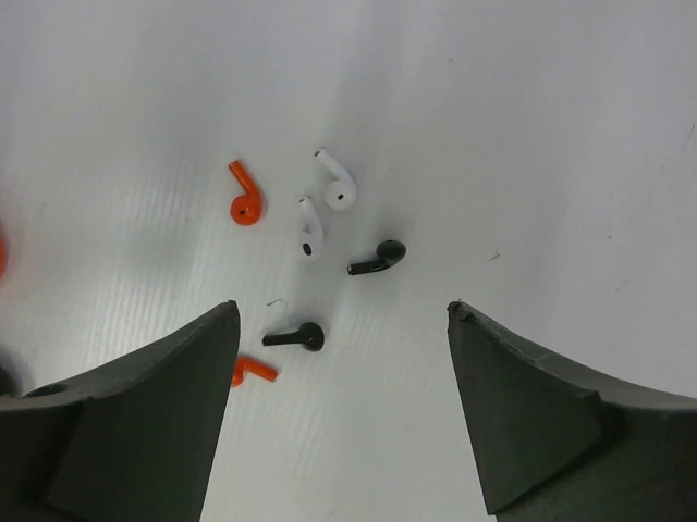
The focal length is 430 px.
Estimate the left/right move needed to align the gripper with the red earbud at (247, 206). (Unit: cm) 4.8 centimetres to the left, roughly.
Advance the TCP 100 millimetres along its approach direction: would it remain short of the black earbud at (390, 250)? No
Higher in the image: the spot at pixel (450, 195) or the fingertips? The spot at pixel (450, 195) is higher in the image.
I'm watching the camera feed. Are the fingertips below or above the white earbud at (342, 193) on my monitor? In the picture, the fingertips are below the white earbud at (342, 193).
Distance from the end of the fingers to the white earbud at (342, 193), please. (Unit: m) About 0.088 metres from the white earbud at (342, 193).
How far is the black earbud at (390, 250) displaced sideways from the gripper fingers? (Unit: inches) Roughly 0.9 inches to the right.
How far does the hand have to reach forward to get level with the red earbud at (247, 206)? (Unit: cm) 7.3 centimetres along the approach axis.
